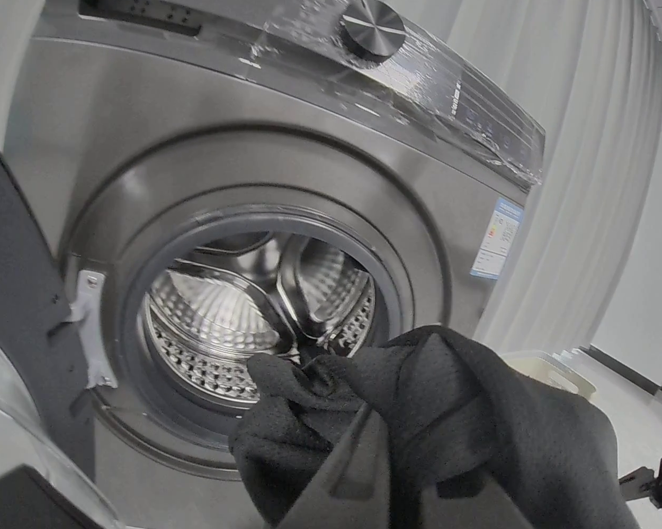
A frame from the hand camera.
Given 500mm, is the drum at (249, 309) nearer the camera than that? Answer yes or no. No.
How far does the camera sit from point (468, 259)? 32.5cm.
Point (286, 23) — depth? 17.5cm.
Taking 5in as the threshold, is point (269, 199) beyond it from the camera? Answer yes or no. Yes.
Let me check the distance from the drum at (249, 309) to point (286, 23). 52.1cm.
